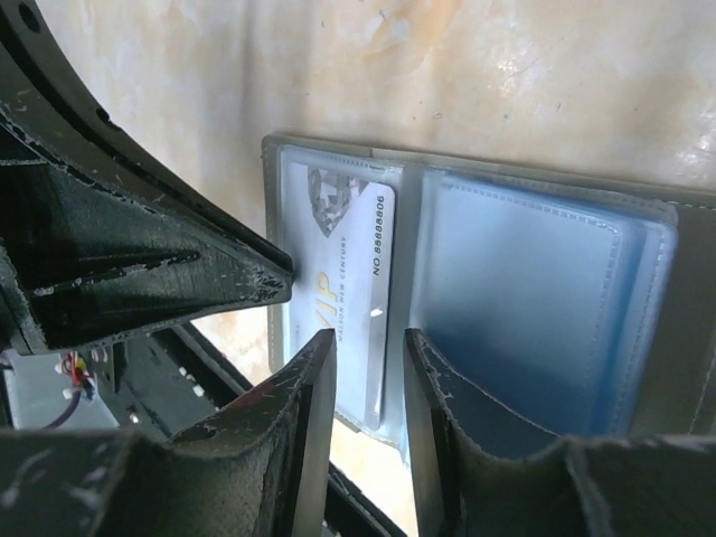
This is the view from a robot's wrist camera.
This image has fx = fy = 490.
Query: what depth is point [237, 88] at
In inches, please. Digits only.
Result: 7.8
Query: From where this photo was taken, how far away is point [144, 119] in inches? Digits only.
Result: 10.3
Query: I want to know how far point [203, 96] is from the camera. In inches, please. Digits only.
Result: 8.6
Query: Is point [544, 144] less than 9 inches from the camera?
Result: yes
